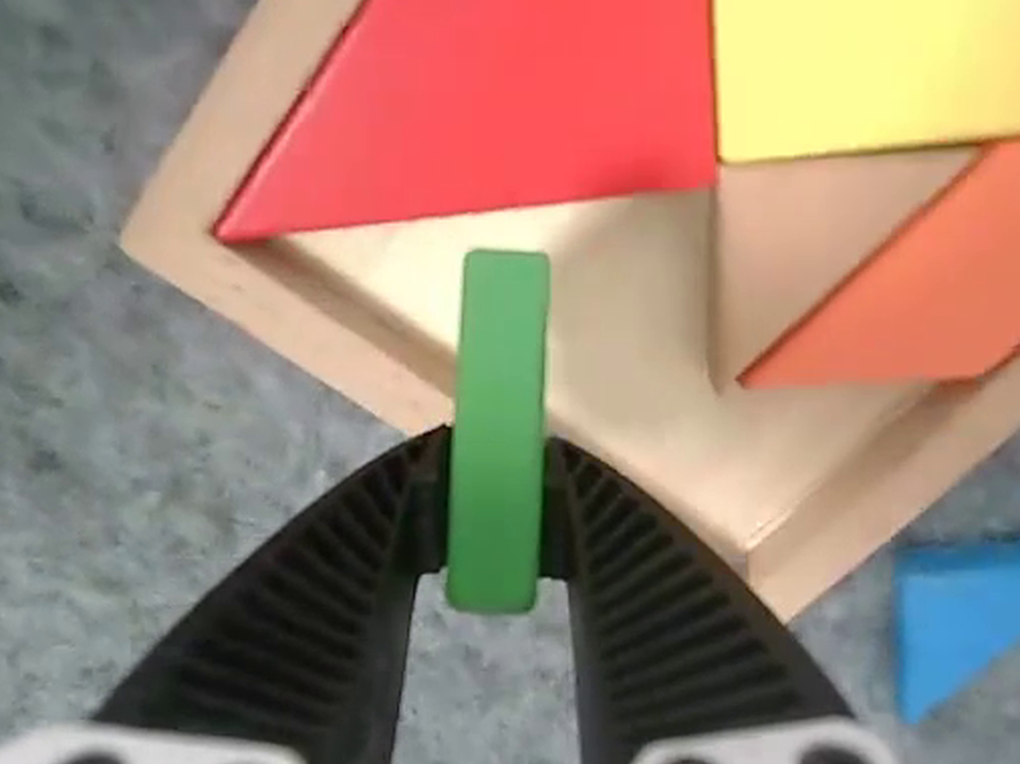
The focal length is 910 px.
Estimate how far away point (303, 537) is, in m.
0.10
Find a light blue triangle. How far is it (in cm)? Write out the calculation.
Position in the image: (982, 607)
Endpoints: (941, 544), (1015, 642)
Size in pixels = √((1015 - 941)² + (642 - 544)²) = 123 px
Actual size ≈ 2.3 cm
Depth = focal length · actual size / size in pixels = 910 · 2.3 / 123 = 17.0 cm
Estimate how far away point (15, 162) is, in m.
0.14
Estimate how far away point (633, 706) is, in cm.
8.2
